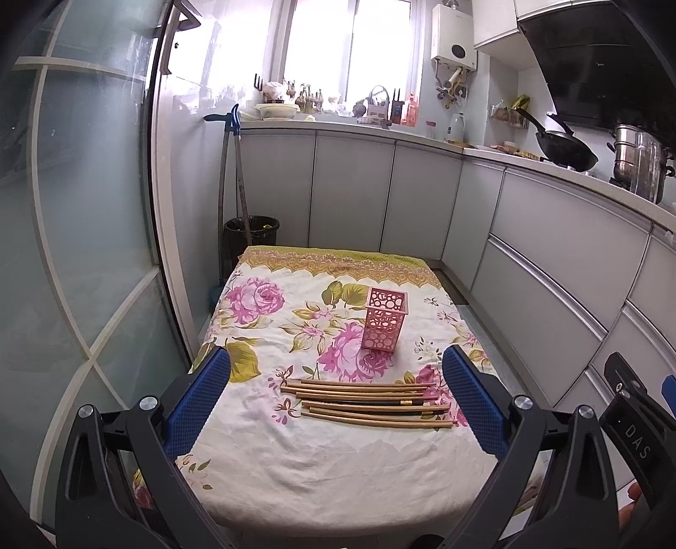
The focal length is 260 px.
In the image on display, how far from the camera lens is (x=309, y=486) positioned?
237 mm

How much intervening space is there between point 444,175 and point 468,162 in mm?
271

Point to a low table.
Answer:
[321, 473]

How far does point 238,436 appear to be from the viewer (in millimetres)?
293

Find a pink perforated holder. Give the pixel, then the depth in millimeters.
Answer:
(383,319), 503 millimeters

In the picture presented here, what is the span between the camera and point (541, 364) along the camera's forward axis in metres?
0.696

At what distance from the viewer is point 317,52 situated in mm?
1565

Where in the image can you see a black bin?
(250,237)

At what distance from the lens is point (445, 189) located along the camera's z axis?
1365 mm

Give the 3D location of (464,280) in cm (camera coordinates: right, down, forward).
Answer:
(69.6, 2.5, 132.6)

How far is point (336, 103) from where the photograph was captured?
1746mm

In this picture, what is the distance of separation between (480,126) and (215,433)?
83.57 inches

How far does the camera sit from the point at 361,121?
5.856ft

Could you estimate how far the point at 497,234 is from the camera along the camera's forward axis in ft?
3.419

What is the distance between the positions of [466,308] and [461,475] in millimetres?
1170

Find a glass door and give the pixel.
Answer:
(85, 254)

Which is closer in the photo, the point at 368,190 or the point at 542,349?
the point at 542,349

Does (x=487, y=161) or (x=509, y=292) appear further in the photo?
(x=487, y=161)

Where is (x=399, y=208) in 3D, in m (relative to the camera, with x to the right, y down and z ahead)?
(0.343, -0.377, 1.392)

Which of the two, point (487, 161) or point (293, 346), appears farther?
point (487, 161)

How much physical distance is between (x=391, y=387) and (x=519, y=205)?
3.101 ft
